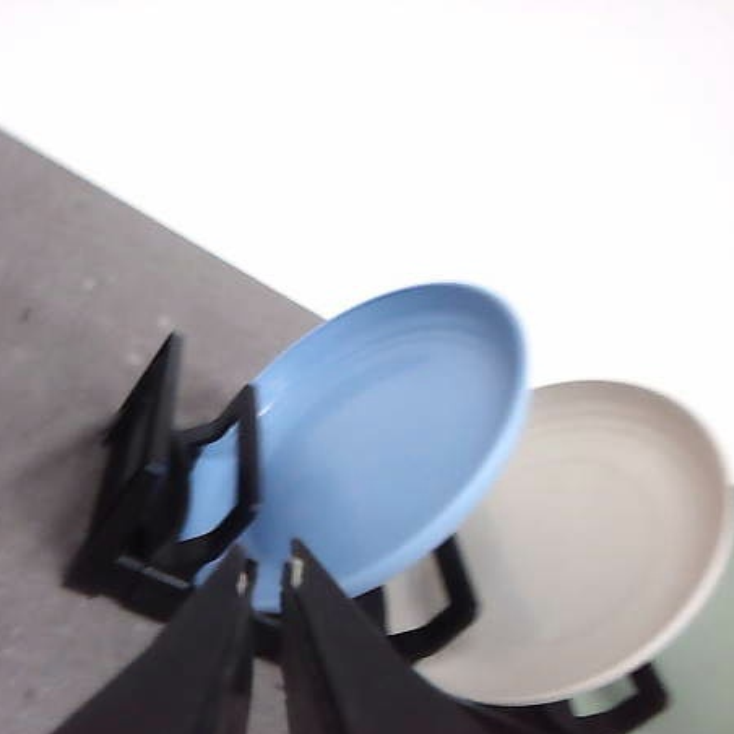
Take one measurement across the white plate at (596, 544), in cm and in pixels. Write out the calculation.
Real size ≈ 18.3 cm
Opposite edges: (508, 704), (671, 401)
Size in pixels = √((671 - 508)² + (704 - 401)²) = 344 px
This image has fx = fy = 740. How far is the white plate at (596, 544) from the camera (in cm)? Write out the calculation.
Depth = focal length · real size / size in pixels = 740 · 18.3 / 344 = 39.4 cm
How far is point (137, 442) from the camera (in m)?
0.344
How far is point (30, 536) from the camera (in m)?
0.343
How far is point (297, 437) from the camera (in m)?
0.431
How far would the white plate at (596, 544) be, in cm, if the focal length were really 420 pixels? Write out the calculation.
Depth = focal length · real size / size in pixels = 420 · 18.3 / 344 = 22.3 cm
